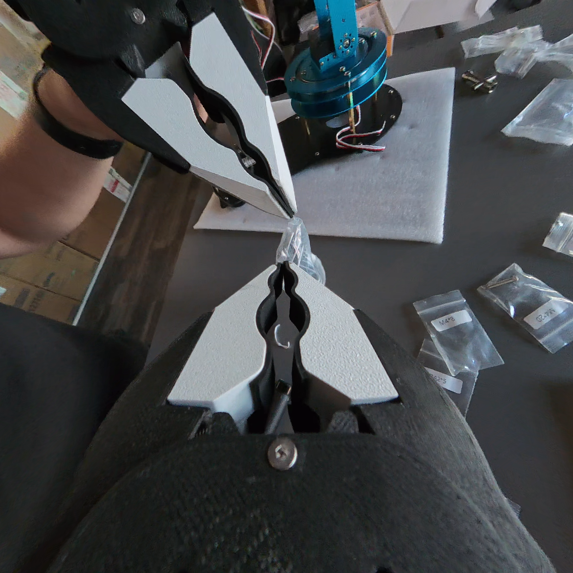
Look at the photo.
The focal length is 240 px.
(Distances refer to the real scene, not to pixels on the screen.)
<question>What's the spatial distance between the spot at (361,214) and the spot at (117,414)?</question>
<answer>26.9 centimetres</answer>
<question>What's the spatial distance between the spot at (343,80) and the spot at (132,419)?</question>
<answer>33.6 centimetres</answer>
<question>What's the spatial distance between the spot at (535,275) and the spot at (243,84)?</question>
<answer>25.4 centimetres</answer>
